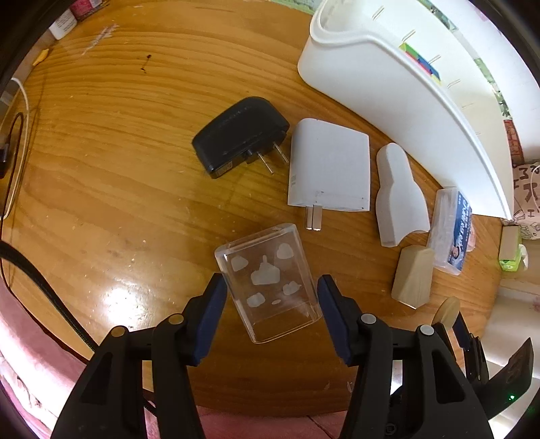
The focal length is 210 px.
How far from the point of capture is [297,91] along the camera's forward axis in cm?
14.5

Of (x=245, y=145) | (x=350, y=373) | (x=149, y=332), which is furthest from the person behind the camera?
(x=350, y=373)

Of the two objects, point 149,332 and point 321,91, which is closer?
point 149,332

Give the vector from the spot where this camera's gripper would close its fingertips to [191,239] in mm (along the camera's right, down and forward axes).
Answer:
(-53, -26, 2)

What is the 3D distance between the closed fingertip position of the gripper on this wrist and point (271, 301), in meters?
0.014

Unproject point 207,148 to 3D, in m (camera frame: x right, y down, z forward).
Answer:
(-0.037, -0.045, 0.111)

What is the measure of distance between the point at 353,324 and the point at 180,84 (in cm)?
19.3

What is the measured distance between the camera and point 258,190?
0.142 meters

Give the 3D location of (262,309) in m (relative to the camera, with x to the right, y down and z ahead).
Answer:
(-0.005, 0.052, 0.122)

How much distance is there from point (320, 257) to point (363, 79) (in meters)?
0.136

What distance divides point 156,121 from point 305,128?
0.108 m

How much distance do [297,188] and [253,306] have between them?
3.01 inches

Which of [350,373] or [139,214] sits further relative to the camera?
[350,373]

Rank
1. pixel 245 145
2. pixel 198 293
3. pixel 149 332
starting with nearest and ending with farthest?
1. pixel 149 332
2. pixel 245 145
3. pixel 198 293

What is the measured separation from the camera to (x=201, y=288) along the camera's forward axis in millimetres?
135

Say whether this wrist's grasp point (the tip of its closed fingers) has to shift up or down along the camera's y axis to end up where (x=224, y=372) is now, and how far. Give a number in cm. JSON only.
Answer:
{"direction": "down", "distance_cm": 8.9}

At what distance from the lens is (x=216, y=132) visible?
0.111 m

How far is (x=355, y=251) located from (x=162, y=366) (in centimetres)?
15.5

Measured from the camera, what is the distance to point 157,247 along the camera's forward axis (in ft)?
0.419

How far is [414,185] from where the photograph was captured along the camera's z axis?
149 mm

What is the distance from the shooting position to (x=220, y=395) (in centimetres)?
14.0

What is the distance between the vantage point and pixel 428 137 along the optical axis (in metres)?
0.125

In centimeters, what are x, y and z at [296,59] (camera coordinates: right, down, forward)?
(2.4, -15.2, 14.4)

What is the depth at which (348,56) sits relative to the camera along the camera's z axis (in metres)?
0.090

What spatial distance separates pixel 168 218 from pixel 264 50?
0.542ft

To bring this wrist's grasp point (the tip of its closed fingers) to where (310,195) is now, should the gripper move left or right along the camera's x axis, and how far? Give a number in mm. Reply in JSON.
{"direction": "right", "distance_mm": 23}
